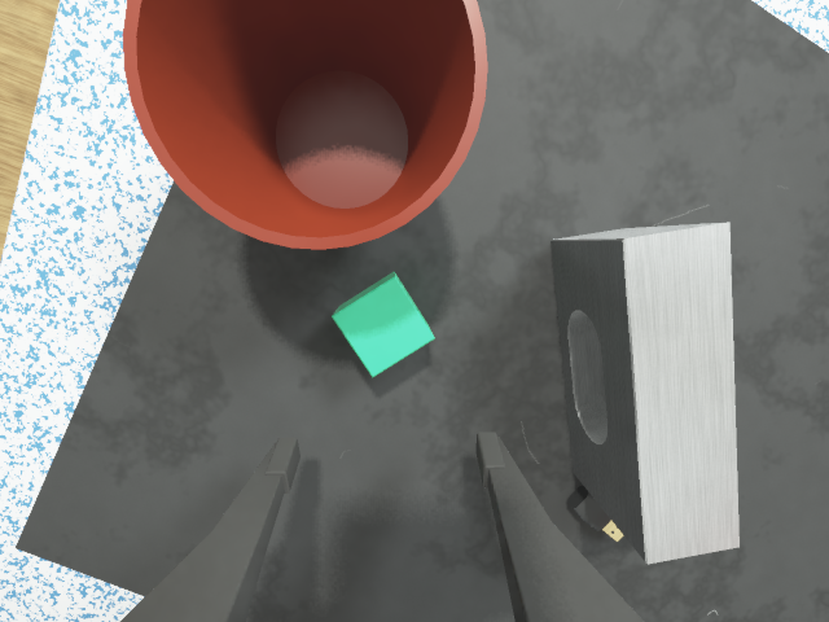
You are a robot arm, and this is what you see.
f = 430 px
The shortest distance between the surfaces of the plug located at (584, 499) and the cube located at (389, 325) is 4.3 in.
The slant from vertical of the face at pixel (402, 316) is 90°.
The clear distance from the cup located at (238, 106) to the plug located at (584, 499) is 6.3 in.
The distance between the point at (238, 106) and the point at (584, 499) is 8.6 in.
